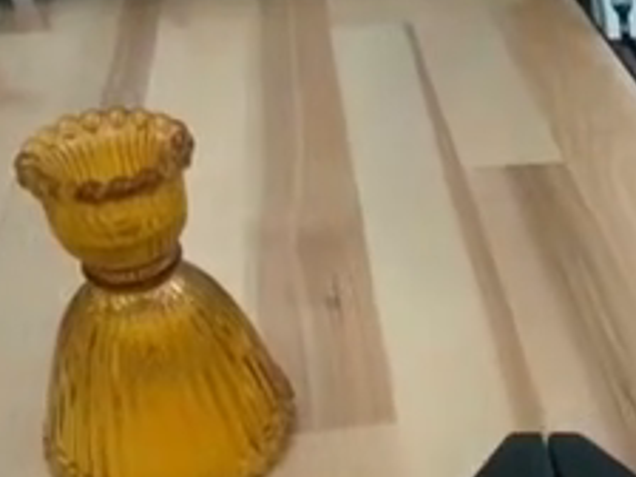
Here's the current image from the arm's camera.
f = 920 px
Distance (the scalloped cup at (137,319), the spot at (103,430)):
3 cm.
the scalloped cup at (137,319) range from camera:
25 cm.
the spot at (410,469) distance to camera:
27 cm.
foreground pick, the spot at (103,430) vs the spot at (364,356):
The spot at (103,430).
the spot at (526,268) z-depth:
35 cm.
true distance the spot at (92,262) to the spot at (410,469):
11 cm.
